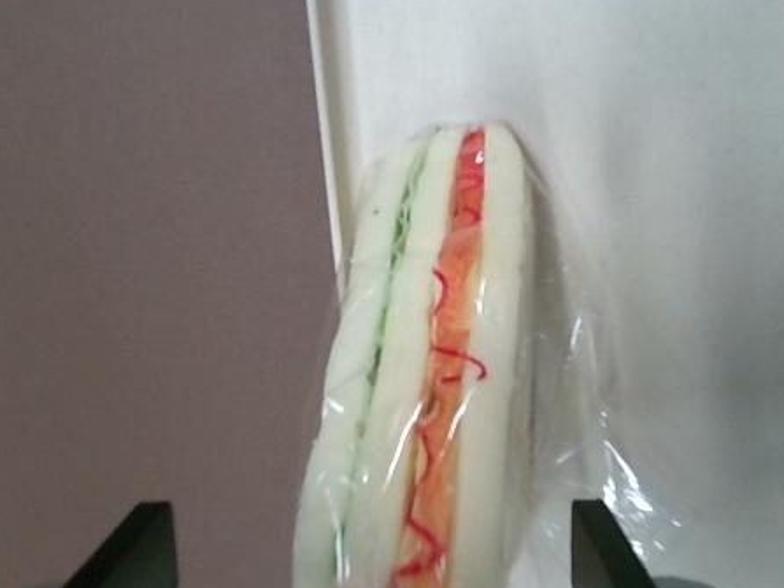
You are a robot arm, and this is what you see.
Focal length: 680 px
Q1. How far across, left or right, is the tray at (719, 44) from the jaws?
A1. Right: 3.9 inches.

Q2. To point directly at the tray, which way does the arm need to shift in the wrist camera view, upward or downward?
A2. Up.

